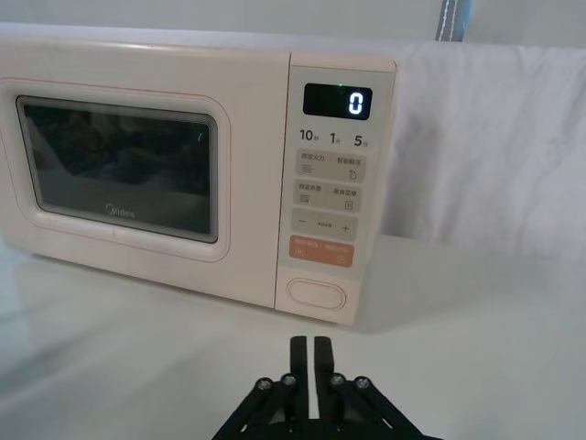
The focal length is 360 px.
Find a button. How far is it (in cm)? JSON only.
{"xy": [309, 292], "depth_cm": 34.6}
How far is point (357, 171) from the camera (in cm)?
29.3
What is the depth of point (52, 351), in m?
0.31
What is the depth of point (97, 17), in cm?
78.9
